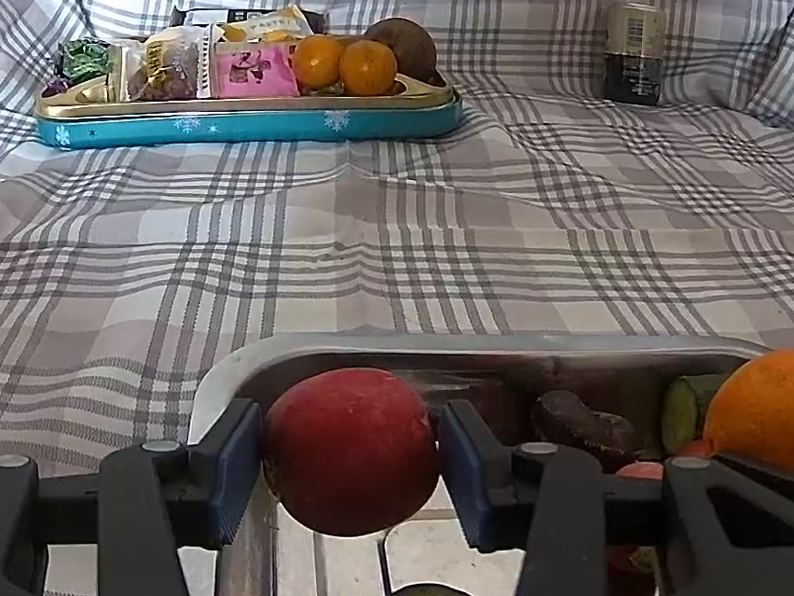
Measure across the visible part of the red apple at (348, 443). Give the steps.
True size ≈ 3.6 cm
Endpoints: (339, 368), (360, 537)
Apparent size = √((360 − 339)² + (537 − 368)²) = 170 px
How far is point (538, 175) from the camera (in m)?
0.41
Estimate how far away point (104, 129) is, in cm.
43.4
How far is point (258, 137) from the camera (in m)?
0.45
